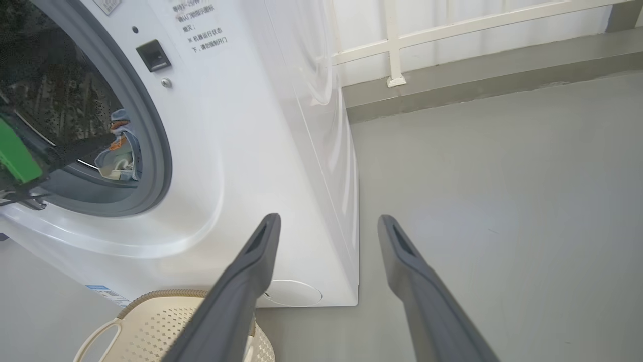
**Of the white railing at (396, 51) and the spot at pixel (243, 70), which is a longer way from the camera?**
That would be the white railing at (396, 51).

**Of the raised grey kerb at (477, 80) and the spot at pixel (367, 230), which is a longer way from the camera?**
That would be the raised grey kerb at (477, 80).

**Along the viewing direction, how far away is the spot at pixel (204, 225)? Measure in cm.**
Somewhere near 32 cm.

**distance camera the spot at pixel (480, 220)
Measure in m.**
It's about 0.49 m away.

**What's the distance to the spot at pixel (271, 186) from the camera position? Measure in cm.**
25 cm.

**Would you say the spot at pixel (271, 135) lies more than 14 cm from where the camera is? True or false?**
true

